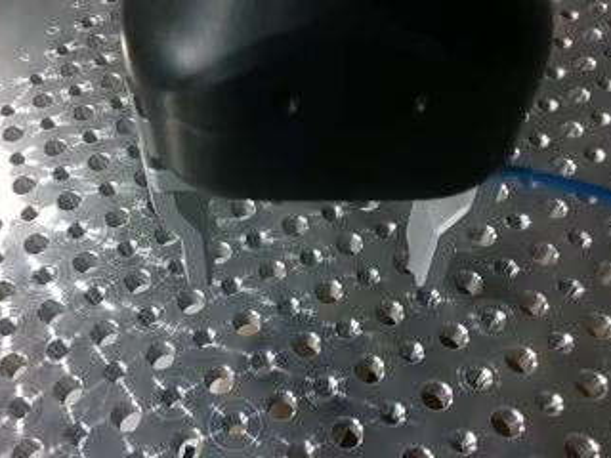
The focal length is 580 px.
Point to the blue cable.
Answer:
(587, 191)

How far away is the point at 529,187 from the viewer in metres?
0.213

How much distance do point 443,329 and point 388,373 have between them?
2.4 centimetres

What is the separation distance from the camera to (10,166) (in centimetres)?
21.8

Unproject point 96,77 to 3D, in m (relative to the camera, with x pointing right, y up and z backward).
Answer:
(-0.089, 0.065, -0.245)

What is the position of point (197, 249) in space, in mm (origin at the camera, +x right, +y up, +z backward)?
(-30, -6, -160)

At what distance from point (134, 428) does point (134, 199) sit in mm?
84

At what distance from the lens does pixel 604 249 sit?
198 mm

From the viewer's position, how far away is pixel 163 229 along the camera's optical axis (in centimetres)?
20.3

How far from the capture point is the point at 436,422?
16.6cm

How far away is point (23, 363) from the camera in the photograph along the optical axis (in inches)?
6.85

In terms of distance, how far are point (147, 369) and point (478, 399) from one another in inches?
3.85

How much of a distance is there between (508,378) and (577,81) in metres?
0.134

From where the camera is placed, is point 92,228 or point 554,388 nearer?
point 554,388

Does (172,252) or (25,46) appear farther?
(25,46)

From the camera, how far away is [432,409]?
174mm

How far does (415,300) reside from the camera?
0.614 feet

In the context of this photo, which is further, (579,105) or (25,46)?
(25,46)
